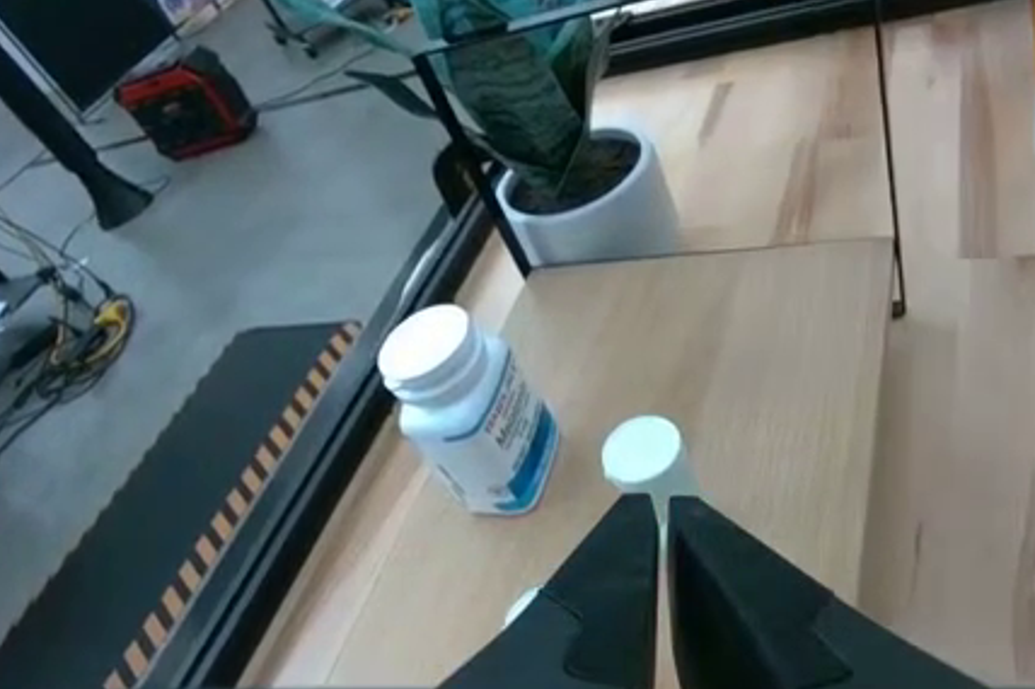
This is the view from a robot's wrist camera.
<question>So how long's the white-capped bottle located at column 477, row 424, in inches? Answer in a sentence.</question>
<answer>The estimate for the length of the white-capped bottle located at column 477, row 424 is 3.7 inches.</answer>
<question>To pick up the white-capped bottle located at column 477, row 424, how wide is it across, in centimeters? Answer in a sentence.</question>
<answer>Side to side, the width of the white-capped bottle located at column 477, row 424 is about 5.0 centimeters.</answer>
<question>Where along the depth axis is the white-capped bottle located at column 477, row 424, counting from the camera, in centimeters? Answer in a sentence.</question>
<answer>Looking through the camera, the white-capped bottle located at column 477, row 424 is about 29.8 centimeters away.</answer>
